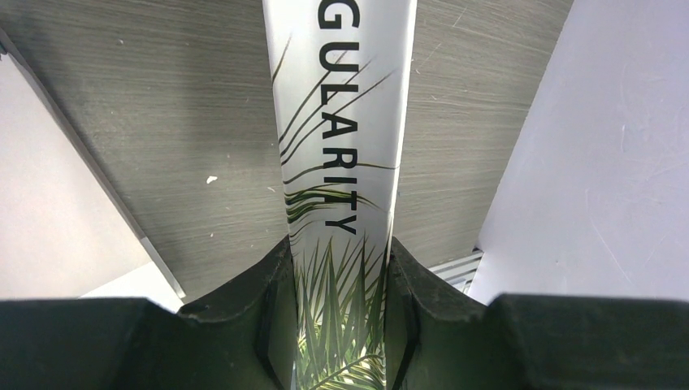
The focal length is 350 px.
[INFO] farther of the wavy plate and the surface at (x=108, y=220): no wavy plate visible
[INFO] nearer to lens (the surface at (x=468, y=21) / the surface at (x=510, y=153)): the surface at (x=468, y=21)
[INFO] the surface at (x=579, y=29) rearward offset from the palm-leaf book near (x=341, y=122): 43.7 centimeters
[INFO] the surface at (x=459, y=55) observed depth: 44.1 centimeters
